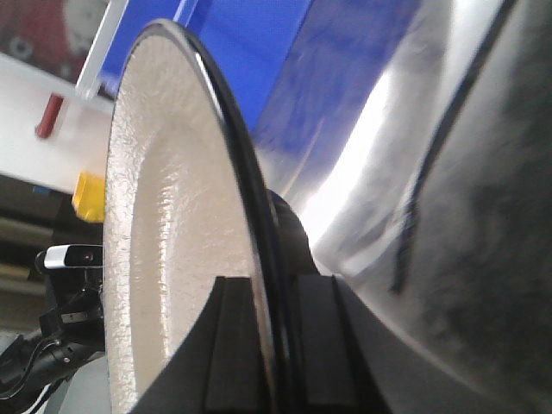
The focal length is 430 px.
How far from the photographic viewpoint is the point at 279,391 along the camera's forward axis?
0.079 m

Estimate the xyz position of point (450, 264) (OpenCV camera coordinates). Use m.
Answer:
(0.134, 0.054, 0.330)

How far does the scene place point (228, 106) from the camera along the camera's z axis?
10.7cm

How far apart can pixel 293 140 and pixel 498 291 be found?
1.080 ft

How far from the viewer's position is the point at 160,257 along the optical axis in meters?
0.236

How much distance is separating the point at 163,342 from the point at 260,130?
45.4cm

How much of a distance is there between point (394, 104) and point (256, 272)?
1.243 feet

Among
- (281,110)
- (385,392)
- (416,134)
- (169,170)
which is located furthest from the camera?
(281,110)

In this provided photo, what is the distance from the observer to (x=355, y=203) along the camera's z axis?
0.432 m

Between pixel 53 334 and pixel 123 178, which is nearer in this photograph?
pixel 123 178

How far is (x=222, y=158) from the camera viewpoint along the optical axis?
0.160 meters

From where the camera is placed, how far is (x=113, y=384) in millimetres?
232

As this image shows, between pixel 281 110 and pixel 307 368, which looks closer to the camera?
pixel 307 368

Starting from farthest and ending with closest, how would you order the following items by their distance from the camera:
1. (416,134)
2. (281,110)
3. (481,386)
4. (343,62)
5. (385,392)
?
(281,110) → (343,62) → (416,134) → (481,386) → (385,392)

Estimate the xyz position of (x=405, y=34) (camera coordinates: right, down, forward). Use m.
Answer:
(0.136, -0.168, 0.452)

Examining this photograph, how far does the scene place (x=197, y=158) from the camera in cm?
18.7

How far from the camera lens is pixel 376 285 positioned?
15.02 inches

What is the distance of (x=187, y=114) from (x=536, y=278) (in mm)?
247

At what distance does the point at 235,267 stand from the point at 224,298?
61 mm

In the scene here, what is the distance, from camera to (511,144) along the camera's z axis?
318 mm

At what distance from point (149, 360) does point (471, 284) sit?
0.744 feet

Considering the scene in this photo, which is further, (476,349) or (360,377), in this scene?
(476,349)

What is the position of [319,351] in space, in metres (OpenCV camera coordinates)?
(0.008, 0.030, 0.082)
